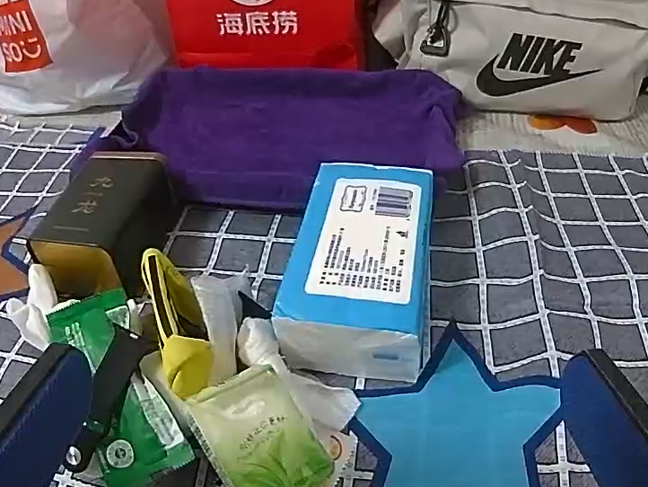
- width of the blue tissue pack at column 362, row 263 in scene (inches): 3.6
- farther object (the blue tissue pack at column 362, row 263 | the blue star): blue tissue pack
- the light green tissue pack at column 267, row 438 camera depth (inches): 10.6
